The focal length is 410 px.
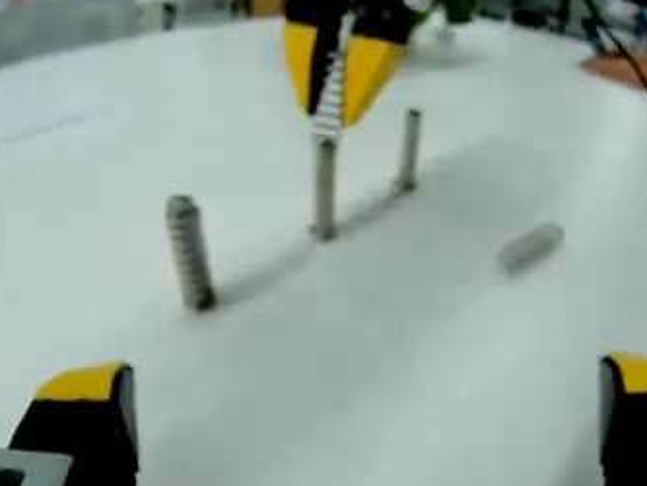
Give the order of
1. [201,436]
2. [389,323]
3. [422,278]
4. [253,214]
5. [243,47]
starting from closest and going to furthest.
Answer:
[201,436] → [389,323] → [422,278] → [253,214] → [243,47]

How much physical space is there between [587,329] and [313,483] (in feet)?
0.491

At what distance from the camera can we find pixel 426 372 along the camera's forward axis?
0.547ft

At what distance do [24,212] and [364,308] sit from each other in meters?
0.252

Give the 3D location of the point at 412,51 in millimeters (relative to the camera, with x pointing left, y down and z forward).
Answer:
(-174, -375, 738)

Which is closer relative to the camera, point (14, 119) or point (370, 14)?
point (370, 14)

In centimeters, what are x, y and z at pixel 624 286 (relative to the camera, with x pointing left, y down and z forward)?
(-17.7, 3.4, 19.9)

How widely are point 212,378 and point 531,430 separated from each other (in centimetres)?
13.0

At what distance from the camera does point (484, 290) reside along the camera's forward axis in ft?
0.677

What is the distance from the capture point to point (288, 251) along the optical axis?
9.16 inches

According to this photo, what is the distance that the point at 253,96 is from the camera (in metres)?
0.465

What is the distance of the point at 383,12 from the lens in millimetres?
161

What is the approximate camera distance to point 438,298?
20.2 cm

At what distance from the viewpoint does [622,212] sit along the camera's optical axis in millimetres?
264

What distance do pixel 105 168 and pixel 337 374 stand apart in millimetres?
260

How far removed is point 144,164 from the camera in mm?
314

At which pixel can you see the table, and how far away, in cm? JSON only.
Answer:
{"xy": [581, 166], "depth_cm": 33.2}

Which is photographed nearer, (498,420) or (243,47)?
(498,420)
